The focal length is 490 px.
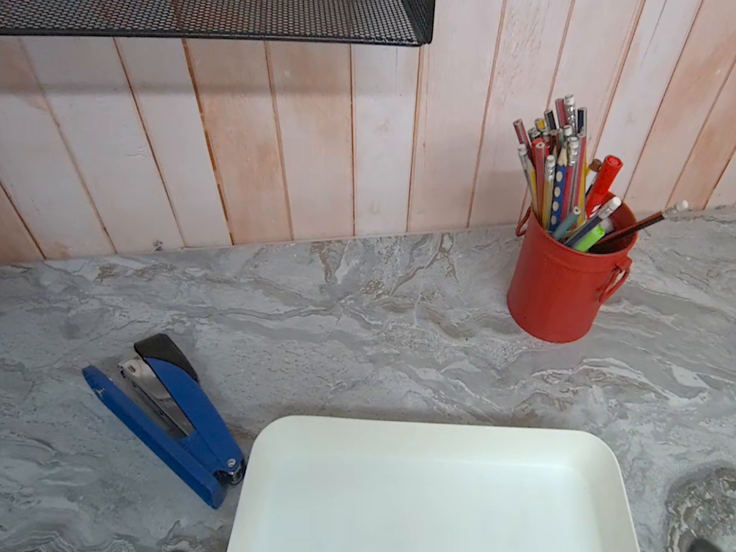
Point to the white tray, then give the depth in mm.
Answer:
[433,520], 352 mm

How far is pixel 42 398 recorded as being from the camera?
436mm

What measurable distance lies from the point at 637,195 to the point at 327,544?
519 mm

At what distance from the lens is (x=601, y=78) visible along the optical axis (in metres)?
0.487

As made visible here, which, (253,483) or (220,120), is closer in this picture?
(253,483)

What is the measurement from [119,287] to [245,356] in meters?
0.150

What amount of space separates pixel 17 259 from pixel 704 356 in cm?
70.0

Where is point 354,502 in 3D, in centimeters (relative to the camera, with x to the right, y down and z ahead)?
(-0.8, 15.6, 36.4)

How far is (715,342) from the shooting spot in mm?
451

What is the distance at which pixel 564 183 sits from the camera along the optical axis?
0.362 m

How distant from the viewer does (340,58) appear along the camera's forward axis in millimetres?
458

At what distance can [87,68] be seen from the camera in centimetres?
45.0

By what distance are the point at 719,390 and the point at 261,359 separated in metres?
0.422

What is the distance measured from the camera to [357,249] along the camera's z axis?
54.2cm

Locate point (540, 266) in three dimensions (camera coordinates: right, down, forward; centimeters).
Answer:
(15.3, -0.7, 41.5)

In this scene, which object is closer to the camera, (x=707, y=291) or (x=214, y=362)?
(x=214, y=362)

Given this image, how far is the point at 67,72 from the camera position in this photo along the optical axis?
1.476 feet

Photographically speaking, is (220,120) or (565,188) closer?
(565,188)
